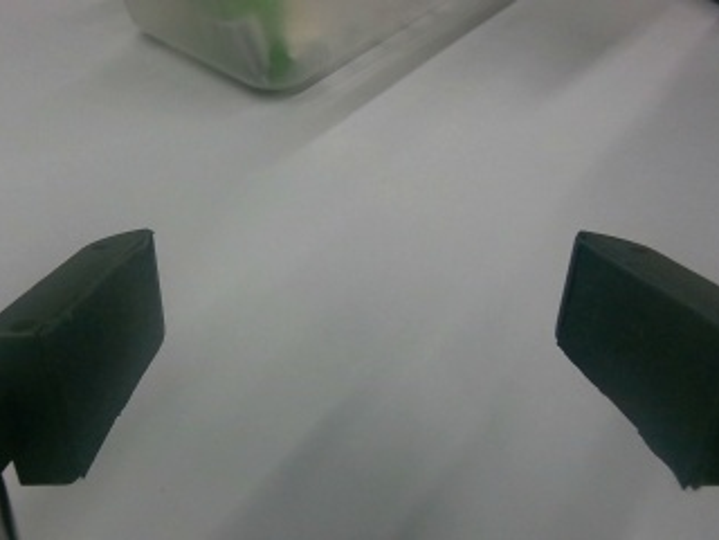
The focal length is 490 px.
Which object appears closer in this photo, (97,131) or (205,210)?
(205,210)

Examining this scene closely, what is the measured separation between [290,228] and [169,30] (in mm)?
148

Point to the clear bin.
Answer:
(302, 39)

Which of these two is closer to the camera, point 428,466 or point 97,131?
point 428,466

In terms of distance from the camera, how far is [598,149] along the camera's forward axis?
0.217 m

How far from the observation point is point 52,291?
73 millimetres

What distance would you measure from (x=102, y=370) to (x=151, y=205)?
12.8cm

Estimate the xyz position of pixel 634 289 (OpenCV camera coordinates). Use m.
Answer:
(0.044, 0.003, 0.081)

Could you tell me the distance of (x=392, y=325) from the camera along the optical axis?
0.516ft

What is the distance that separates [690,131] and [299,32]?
0.181 metres

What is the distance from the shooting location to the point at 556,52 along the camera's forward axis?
0.885ft

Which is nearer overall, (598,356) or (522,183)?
(598,356)

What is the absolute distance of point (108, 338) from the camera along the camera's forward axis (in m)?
0.078

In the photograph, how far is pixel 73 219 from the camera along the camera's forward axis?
185 millimetres

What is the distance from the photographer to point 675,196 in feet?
0.649

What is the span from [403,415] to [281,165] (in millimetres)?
119

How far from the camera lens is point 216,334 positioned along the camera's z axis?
15.3 cm

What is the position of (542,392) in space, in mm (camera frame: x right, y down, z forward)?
(52, 35, 144)
